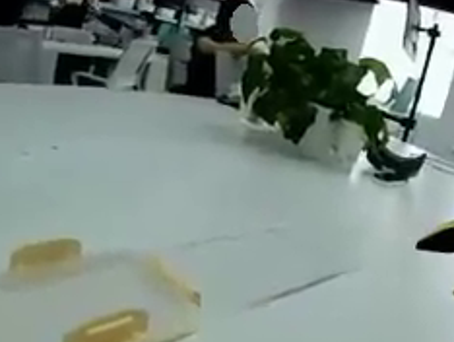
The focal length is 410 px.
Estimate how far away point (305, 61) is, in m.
0.880
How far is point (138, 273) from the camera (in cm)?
34.5
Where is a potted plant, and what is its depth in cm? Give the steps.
Pixel: (303, 90)
Opposite edges: (244, 71), (384, 123)
Apparent span = √((384 - 244)² + (123 - 71)²) = 149 px
True span ≈ 34.8 cm
Depth = focal length · true span / apparent span = 410 · 34.8 / 149 = 95.8 cm
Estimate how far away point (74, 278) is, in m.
0.311
